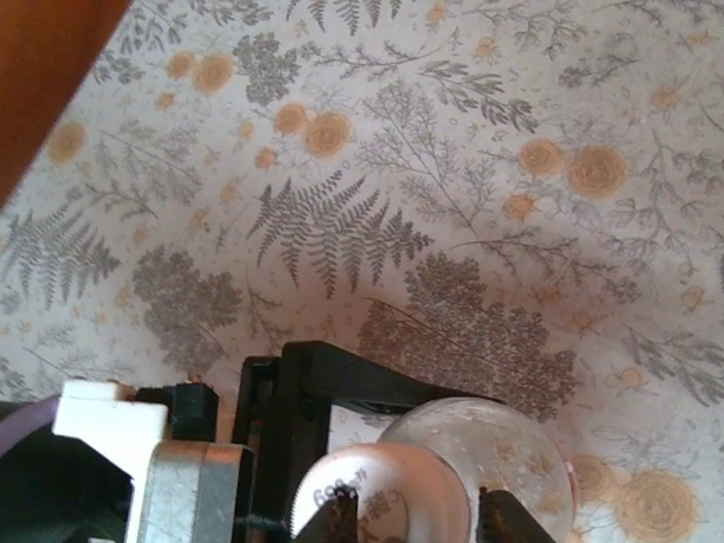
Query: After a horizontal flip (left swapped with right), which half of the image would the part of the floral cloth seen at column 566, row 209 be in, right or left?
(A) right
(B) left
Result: B
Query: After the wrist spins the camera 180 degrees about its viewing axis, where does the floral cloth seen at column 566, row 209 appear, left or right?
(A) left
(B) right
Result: A
